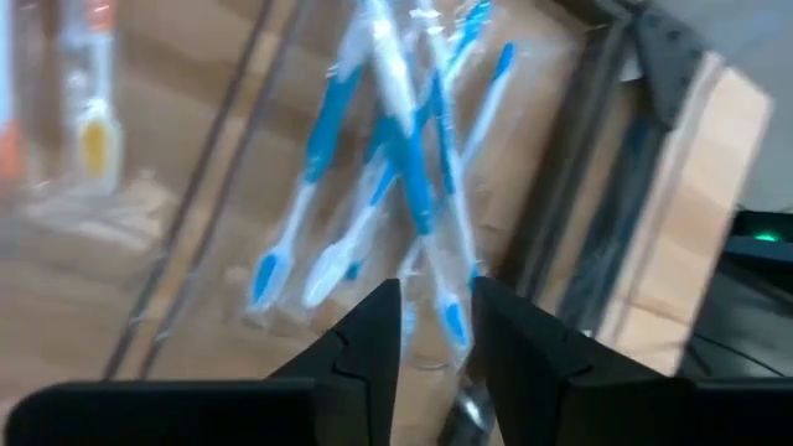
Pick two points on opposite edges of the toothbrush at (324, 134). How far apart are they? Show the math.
Real size: about 14.2 cm
Edges: (258, 310), (365, 27)
Apparent size = sqrt((365 - 258)^2 + (310 - 27)^2) = 303 px
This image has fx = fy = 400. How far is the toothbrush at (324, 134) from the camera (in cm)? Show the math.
Distance from the camera = focal length * real size / apparent size = 400 * 14.2 / 303 = 18.7 cm
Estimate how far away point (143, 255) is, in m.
0.178
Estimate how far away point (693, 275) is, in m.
0.313
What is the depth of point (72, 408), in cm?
3.4
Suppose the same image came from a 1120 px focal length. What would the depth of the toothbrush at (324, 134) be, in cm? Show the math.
Distance from the camera = focal length * real size / apparent size = 1120 * 14.2 / 303 = 52.5 cm
